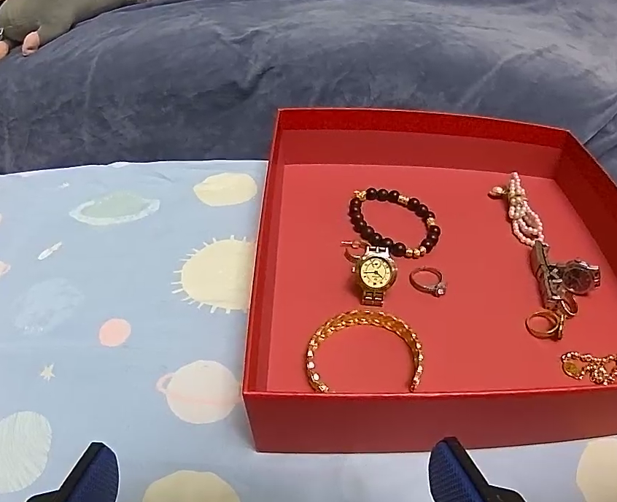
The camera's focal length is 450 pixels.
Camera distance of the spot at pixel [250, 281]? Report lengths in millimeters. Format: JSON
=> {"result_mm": 258}
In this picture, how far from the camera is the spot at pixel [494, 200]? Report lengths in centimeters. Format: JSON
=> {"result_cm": 32.5}
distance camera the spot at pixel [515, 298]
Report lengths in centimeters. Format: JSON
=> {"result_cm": 25.0}
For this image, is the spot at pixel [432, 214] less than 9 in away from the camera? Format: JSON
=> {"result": false}
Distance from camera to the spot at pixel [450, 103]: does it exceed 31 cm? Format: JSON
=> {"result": true}
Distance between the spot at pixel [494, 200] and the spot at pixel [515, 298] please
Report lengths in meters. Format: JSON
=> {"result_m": 0.102}
